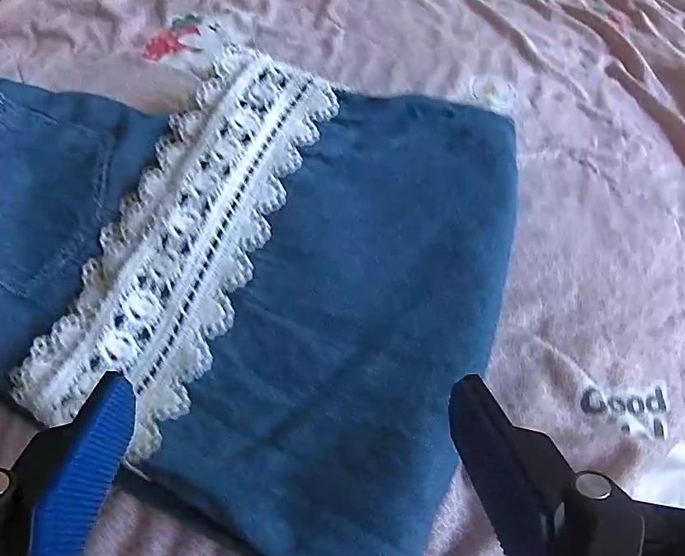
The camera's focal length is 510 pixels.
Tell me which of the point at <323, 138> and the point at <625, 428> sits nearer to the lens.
The point at <625, 428>.
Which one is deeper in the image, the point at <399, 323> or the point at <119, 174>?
The point at <119, 174>.
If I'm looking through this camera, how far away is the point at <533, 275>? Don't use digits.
Twenty-one centimetres.
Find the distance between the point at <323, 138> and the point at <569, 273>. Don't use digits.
Thirteen centimetres.
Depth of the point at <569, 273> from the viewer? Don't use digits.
Twenty-one centimetres.
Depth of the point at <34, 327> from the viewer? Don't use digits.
Nineteen centimetres.
